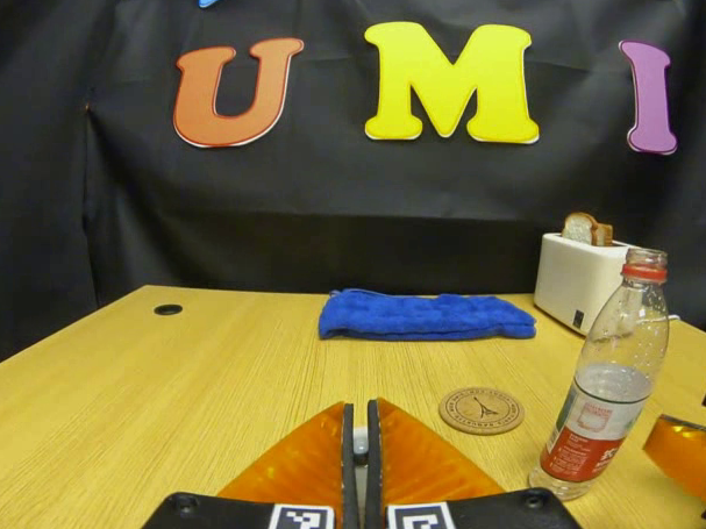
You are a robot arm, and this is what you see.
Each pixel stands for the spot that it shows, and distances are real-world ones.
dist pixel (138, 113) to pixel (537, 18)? About 94.1 cm.
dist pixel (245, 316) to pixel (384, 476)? About 53.7 cm.
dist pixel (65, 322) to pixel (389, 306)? About 73.4 cm.
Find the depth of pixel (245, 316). About 59.8 cm.
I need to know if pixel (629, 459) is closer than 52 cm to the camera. Yes.
